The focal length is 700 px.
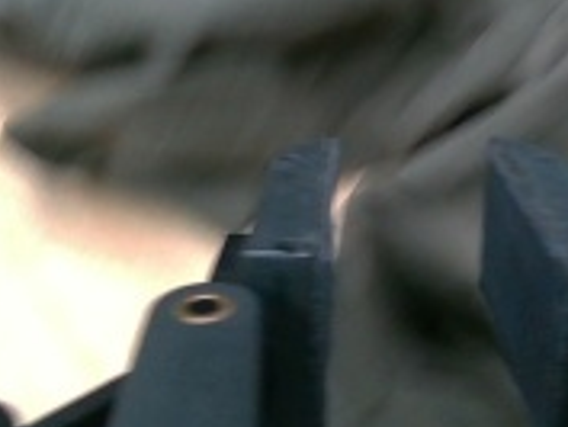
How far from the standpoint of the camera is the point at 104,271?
0.708 feet

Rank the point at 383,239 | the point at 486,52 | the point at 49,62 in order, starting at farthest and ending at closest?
the point at 49,62, the point at 486,52, the point at 383,239

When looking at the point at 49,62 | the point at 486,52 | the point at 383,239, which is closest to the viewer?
the point at 383,239

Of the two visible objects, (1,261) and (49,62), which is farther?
(49,62)

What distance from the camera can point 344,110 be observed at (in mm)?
233

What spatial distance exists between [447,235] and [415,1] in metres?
0.090

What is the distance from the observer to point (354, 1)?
0.225 m

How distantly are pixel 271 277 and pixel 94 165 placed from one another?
175 mm

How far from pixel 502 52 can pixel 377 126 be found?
0.157 feet

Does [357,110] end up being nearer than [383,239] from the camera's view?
No

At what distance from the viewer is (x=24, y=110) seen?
0.257 meters

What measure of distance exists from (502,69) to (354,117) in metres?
0.051

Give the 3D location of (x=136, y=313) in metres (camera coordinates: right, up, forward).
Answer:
(-0.041, -0.028, 0.206)

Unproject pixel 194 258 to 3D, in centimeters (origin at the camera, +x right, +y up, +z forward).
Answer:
(-2.6, -1.3, 21.2)

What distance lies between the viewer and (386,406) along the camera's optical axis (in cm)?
17.2

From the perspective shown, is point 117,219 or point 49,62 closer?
point 117,219

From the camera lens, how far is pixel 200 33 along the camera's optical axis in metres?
0.231

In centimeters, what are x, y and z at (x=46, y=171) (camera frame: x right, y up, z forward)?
(-8.0, 1.5, 24.6)

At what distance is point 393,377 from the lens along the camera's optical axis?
17.6 cm

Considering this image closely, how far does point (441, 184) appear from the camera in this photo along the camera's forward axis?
0.198 meters

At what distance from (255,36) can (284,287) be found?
16.3cm

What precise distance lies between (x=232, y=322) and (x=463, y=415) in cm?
11.0

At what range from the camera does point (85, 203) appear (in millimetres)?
233
